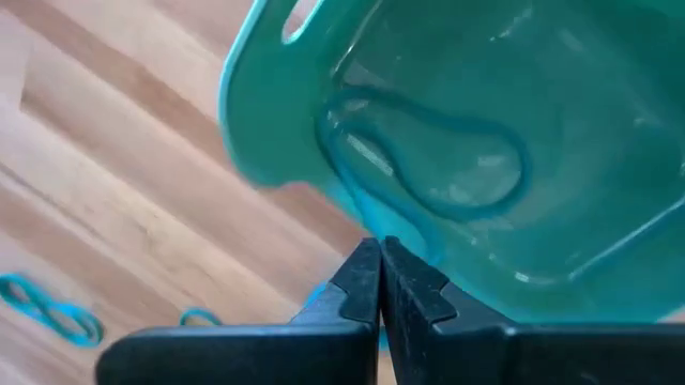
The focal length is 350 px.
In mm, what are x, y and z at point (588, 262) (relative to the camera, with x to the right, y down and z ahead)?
(100, 29, 144)

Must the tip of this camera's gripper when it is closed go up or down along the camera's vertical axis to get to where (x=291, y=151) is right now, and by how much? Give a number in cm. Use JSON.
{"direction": "up", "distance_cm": 3.3}

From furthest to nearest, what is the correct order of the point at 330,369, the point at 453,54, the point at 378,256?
the point at 453,54
the point at 378,256
the point at 330,369

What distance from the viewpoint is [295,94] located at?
0.124m

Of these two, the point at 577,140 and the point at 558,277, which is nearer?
the point at 577,140

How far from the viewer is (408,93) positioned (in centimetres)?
13.3

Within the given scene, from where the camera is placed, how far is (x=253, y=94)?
0.333 feet

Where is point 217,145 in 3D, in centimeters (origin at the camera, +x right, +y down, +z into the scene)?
(-6.1, -2.2, 16.1)

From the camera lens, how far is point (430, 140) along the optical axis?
139 mm

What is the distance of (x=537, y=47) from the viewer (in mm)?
117

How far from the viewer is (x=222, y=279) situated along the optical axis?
0.628ft

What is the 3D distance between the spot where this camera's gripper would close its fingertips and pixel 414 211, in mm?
47

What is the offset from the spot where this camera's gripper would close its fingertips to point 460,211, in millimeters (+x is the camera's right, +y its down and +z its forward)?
(37, -11, 38)

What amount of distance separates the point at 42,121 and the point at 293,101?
0.484 ft

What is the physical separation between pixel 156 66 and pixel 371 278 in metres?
0.140

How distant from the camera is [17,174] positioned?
0.193m

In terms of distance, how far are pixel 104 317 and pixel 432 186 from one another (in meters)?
0.226

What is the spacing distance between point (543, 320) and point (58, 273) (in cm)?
27.9

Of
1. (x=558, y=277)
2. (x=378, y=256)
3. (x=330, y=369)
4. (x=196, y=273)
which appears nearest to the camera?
(x=330, y=369)

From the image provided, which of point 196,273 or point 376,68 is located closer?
point 376,68

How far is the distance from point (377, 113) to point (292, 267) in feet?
0.295

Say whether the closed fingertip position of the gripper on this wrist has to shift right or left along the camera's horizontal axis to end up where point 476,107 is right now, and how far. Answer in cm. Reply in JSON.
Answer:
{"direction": "right", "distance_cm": 3.7}

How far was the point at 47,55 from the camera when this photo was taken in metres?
0.161

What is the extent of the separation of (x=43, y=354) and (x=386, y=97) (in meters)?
0.311

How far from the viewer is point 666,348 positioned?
34 millimetres

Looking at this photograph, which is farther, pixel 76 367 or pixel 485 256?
pixel 76 367

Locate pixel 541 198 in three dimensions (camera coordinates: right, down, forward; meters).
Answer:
(0.077, 0.002, 0.138)
